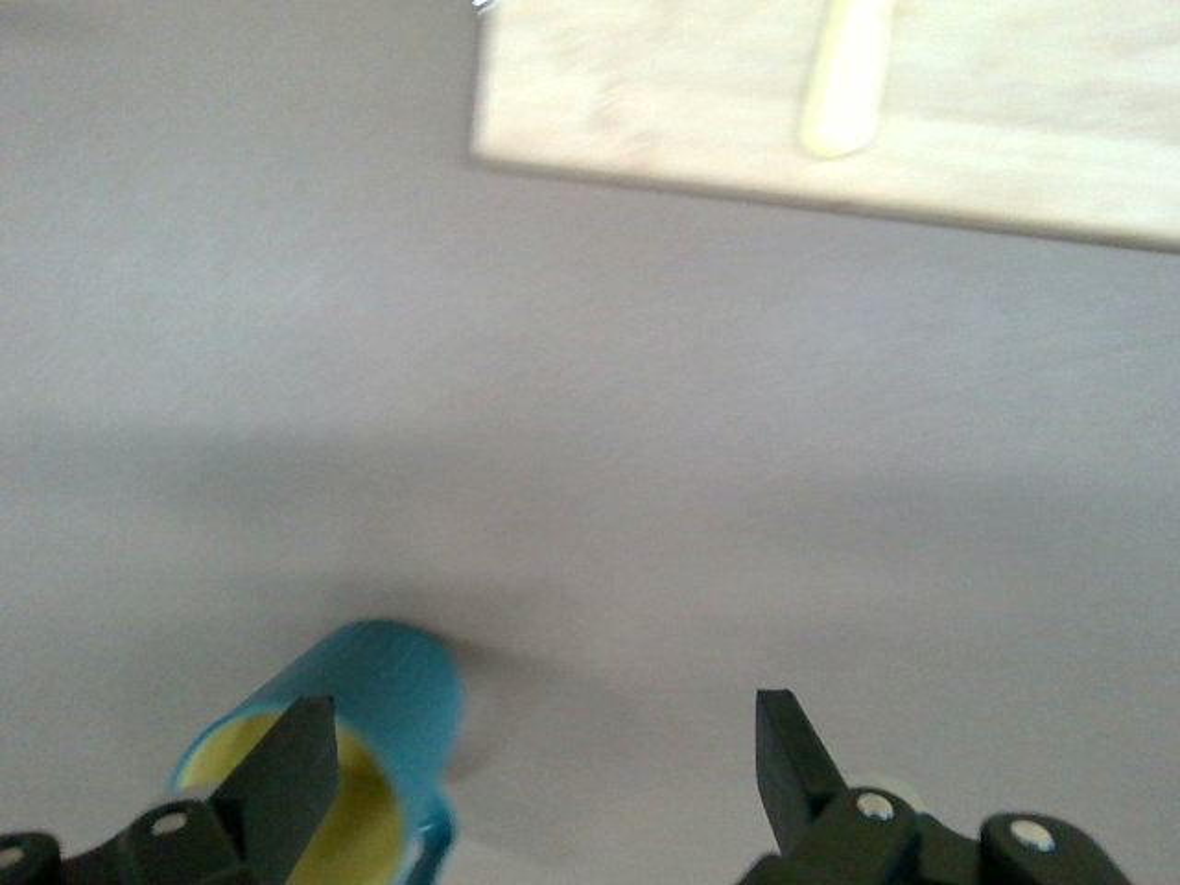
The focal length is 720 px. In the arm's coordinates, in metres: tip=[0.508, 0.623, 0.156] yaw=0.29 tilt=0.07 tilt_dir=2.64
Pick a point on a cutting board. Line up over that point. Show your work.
Cutting board: pixel (1029, 111)
Where the gripper would land: (585, 557)
Error right in the image ≈ 0.187 m
Error up in the image ≈ 0.186 m
Image right, in the arm's axes = (cos(yaw), sin(yaw)) = (cos(0.29), sin(0.29)) = (0.958, 0.286)
Image up, in the arm's axes = (-sin(yaw), cos(yaw)) = (-0.286, 0.958)
Move = error right · image right + error up · image up = 0.187 · (0.958, 0.286) + 0.186 · (-0.286, 0.958) = (0.126, 0.232) m
New position = tip + move = (0.508, 0.623) + (0.126, 0.232) = (0.634, 0.855) m
Length of the move = √(0.126² + 0.232²) = 0.264 m
Lined up already (within 0.02 m)? 0.264 ≥ 0.02, so no
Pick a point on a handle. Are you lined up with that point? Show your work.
Handle: pixel (841, 109)
Where the gripper would land: (585, 557)
Error right in the image ≈ 0.106 m
Error up in the image ≈ 0.185 m
Image right, in the arm's axes = (cos(yaw), sin(yaw)) = (cos(0.29), sin(0.29)) = (0.958, 0.286)
Image up, in the arm's axes = (-sin(yaw), cos(yaw)) = (-0.286, 0.958)
Move = error right · image right + error up · image up = 0.106 · (0.958, 0.286) + 0.185 · (-0.286, 0.958) = (0.049, 0.208) m
New position = tip + move = (0.508, 0.623) + (0.049, 0.208) = (0.557, 0.831) m
Length of the move = √(0.049² + 0.208²) = 0.214 m
Lined up (within 0.02 m)? 0.214 ≥ 0.02, so no
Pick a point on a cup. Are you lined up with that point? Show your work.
Cup: pixel (391, 681)
Where the gripper would land: (585, 557)
Error right in the image ≈ -0.074 m
Error up in the image ≈ -0.039 m
Image right, in the arm's axes = (cos(yaw), sin(yaw)) = (cos(0.29), sin(0.29)) = (0.958, 0.286)
Image up, in the arm's axes = (-sin(yaw), cos(yaw)) = (-0.286, 0.958)
Move = error right · image right + error up · image up = -0.074 · (0.958, 0.286) + (-0.039) · (-0.286, 0.958) = (-0.060, -0.059) m
New position = tip + move = (0.508, 0.623) + (-0.060, -0.059) = (0.448, 0.564) m
Length of the move = √((-0.060)² + (-0.059)²) = 0.084 m
Lined up (within 0.02 m)? 0.084 ≥ 0.02, so no
